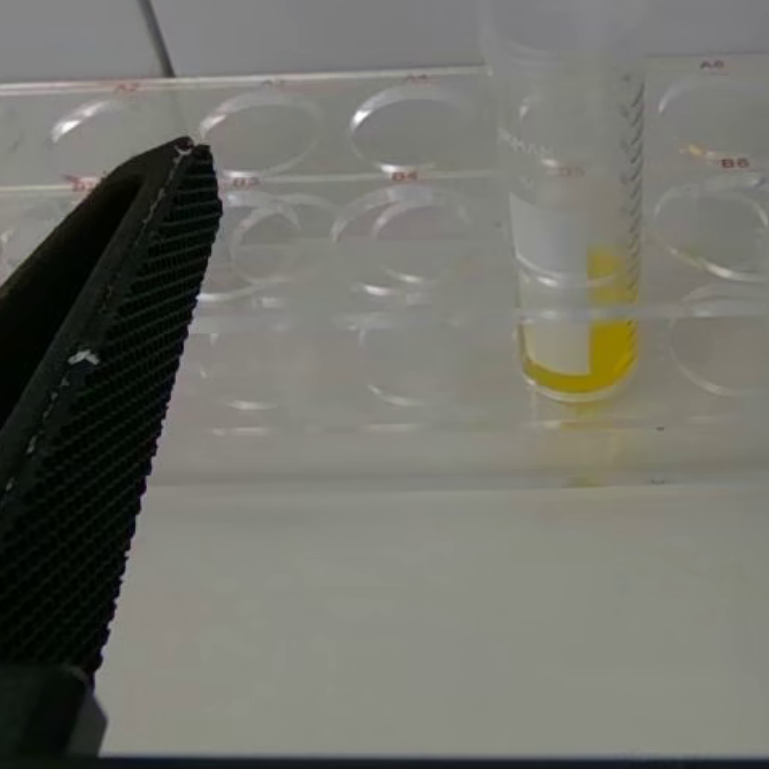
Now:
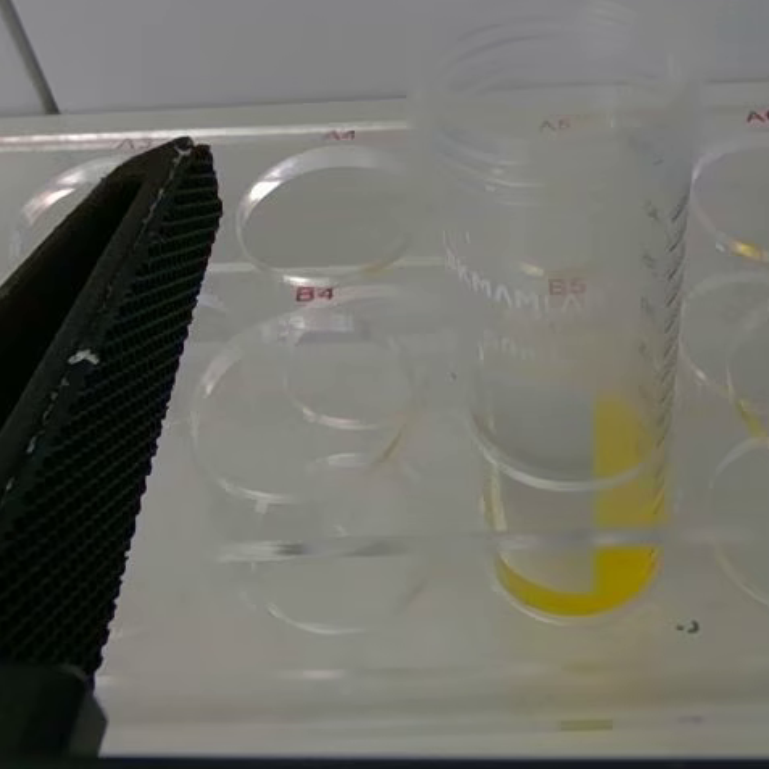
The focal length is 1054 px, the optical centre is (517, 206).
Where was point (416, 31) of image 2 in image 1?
[459, 8]
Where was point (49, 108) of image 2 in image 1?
[167, 69]
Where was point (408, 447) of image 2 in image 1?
[459, 303]
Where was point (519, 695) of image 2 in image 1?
[539, 464]
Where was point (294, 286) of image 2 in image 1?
[388, 172]
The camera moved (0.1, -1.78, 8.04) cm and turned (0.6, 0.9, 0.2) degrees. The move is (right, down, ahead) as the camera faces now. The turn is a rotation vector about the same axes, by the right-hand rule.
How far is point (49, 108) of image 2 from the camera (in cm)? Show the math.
Match in image 1: (167, 69)
Lens distortion: small
With the camera's turn undone = (167, 69) rotated by (-0.6, -0.9, -0.2) degrees = (149, 81)
Parallax in x = 149 - 49 = 100 px
Pixels from centre = 149 - 517 = -368 px
Depth = (focal length * move right - pixels from centre * move ahead) / parallax = (1054 * 0.1 - (-368) * 8.04) / 100 = (105.4 - (-2958.72)) / 100 = 3064.12 / 100 = 30.6 cm
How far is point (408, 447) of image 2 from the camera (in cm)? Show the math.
Match in image 1: (459, 303)
Lens distortion: small
With the camera's turn undone = (459, 303) rotated by (-0.6, -0.9, -0.2) degrees = (443, 314)
Parallax in y = 314 - 447 = -133 px
Pixels from centre = 314 - 206 = 108 px
Depth = (focal length * move down - pixels from centre * move ahead) / parallax = (1054 * (-1.78) - 108 * 8.04) / (-133) = (-1876.12 - 868.32) / (-133) = -2744.44 / (-133) = 20.6 cm
